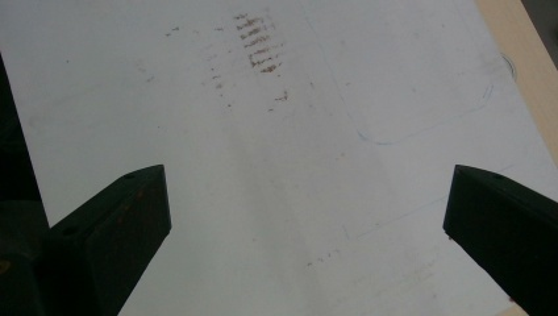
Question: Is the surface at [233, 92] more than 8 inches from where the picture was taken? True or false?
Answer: True

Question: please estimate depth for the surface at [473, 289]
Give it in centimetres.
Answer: 28.5 centimetres

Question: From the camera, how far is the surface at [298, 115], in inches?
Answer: 11.6 inches

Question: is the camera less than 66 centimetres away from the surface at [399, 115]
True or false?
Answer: True

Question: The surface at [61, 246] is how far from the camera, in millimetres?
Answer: 53 millimetres

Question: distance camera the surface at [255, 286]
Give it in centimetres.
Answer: 26.4 centimetres

